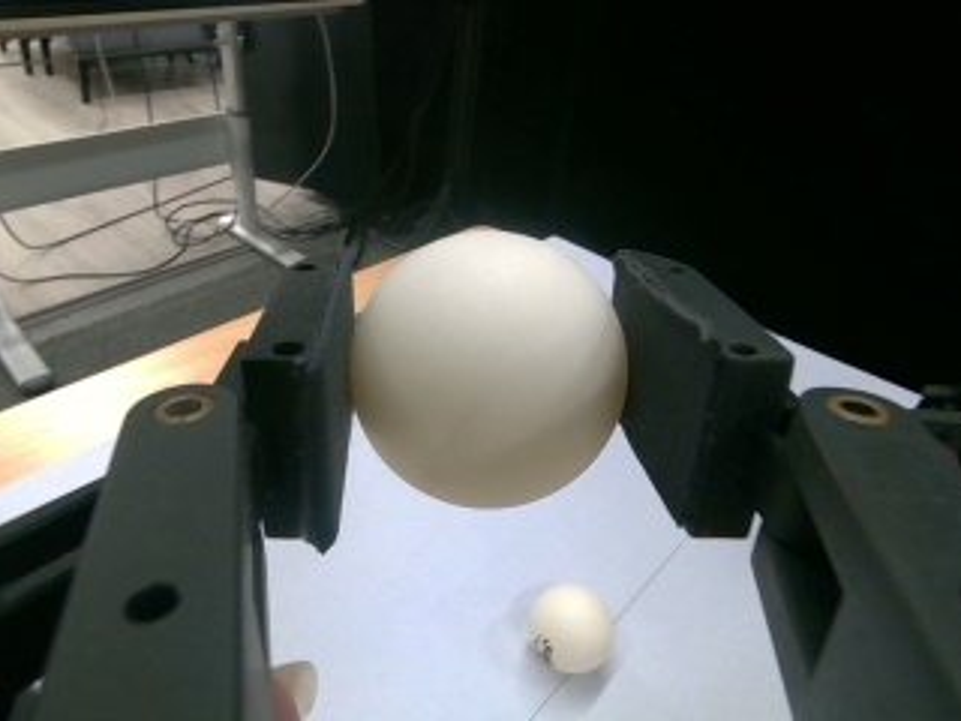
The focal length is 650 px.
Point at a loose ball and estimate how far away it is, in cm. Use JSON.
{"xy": [572, 629], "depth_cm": 29.7}
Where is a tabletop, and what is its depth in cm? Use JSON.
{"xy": [436, 599], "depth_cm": 34.4}
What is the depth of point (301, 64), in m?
1.902
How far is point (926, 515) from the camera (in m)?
0.062
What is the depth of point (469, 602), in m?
0.343
